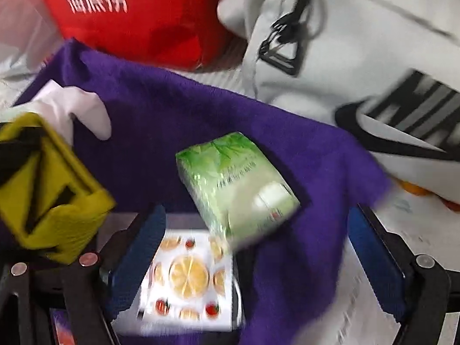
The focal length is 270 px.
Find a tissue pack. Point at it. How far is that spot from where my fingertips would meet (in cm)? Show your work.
Where the fingertips would meet: pixel (260, 207), depth: about 12.9 cm
Tissue pack: pixel (237, 186), depth: about 15.9 cm
Forward = object depth - fingertip depth = 15.9 - 12.9 = 3.0 cm
Right of the fingertips: about -1.3 cm
Down from the fingertips: about -0.5 cm
Total distance = sqrt(forward^2 + right^2 + down^2) = sqrt(3.0^2 + (-1.3)^2 + (-0.5)^2) = 3.3 cm
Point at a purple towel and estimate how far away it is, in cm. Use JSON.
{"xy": [209, 117], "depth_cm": 21.5}
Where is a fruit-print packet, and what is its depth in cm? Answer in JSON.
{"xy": [186, 276], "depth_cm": 14.7}
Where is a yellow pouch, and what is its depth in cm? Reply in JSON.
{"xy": [43, 180], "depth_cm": 13.4}
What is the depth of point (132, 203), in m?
0.185
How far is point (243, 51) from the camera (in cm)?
28.6
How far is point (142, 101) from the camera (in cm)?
23.4
